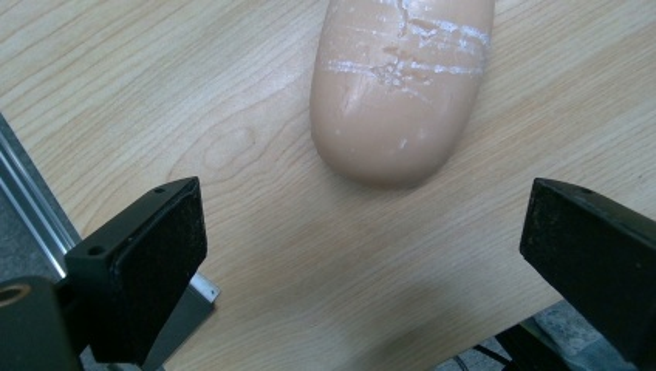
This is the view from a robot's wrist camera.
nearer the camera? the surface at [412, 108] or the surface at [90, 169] surface at [412, 108]
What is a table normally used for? A table is normally used for holding things or working on.
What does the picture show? A smooth, tan, rounded object with whitish scuffed lines lies on a light wood-grain surface, with two black gripper fingers in the foreground.
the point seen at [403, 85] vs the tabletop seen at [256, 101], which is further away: tabletop
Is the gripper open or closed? The gripper is open.
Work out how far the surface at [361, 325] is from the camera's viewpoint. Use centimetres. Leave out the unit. 14.8
